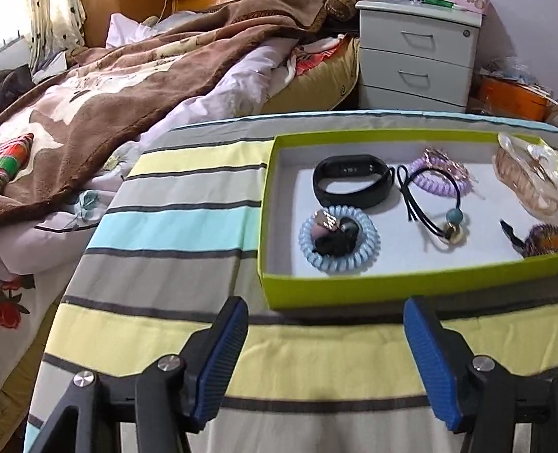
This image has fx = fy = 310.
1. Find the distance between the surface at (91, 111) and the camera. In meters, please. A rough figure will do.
0.58
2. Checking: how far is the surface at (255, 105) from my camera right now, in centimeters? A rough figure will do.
62
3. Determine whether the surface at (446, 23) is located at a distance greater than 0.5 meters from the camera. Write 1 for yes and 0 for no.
1
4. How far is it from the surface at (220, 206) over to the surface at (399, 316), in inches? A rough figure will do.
6
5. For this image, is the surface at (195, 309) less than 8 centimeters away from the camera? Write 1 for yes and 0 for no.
0
